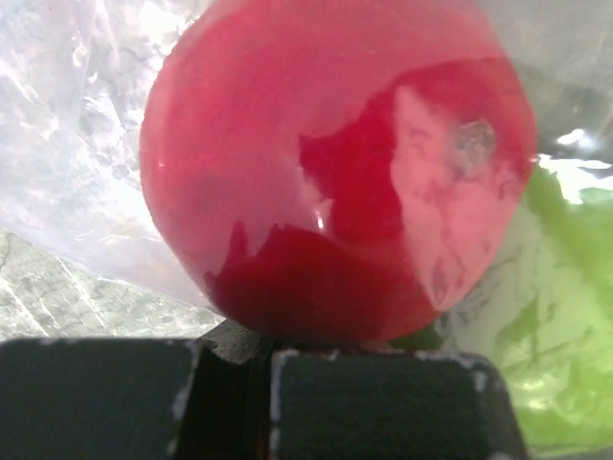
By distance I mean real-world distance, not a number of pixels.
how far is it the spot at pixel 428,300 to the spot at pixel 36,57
126 millimeters
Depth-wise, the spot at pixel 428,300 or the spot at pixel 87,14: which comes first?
The spot at pixel 428,300
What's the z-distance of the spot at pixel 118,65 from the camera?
109 millimeters
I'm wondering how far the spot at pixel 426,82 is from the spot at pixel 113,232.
136 millimeters
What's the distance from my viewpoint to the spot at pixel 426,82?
69 millimeters
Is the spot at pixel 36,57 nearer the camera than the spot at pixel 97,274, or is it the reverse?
The spot at pixel 36,57
